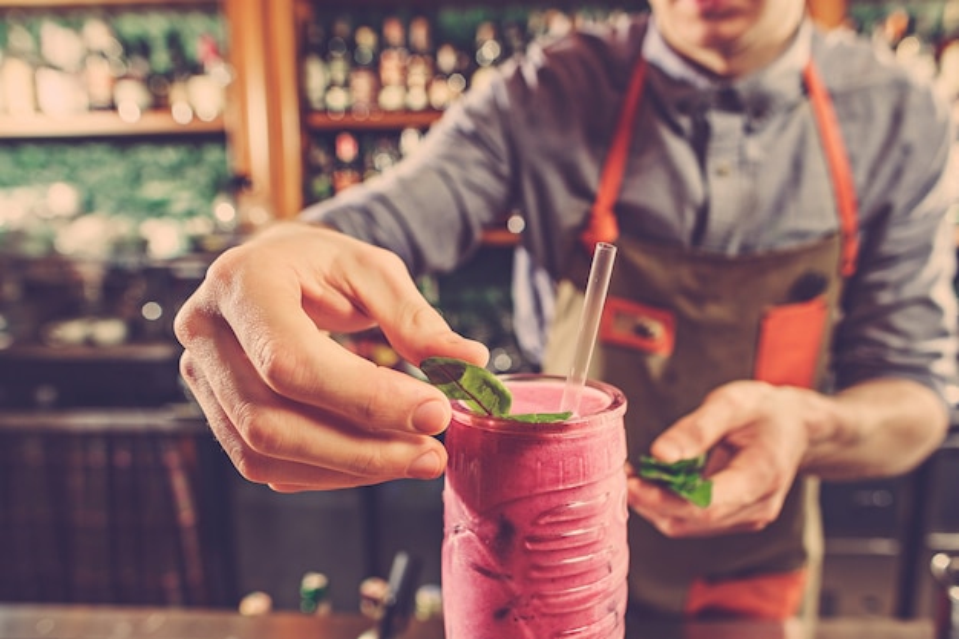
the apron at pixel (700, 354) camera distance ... 41.5 in
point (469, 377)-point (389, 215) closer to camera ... point (469, 377)
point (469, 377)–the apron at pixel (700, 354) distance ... 21.6 in
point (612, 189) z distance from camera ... 42.2 in
